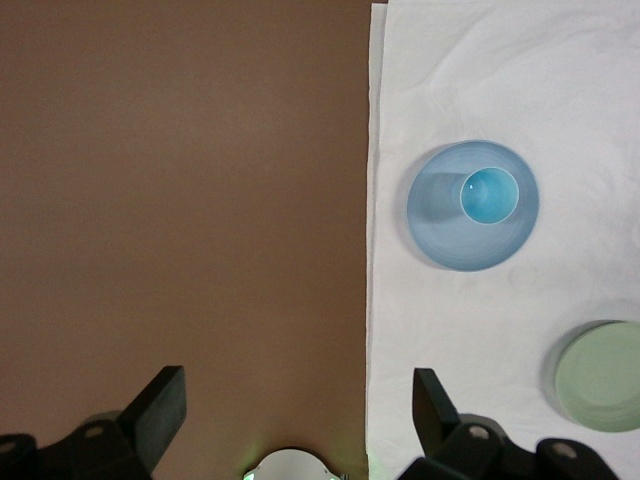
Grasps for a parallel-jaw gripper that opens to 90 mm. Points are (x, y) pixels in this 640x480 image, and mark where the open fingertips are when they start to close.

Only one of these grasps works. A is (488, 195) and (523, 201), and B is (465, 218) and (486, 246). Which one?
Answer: A

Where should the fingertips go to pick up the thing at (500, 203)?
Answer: [[491, 226], [496, 163]]

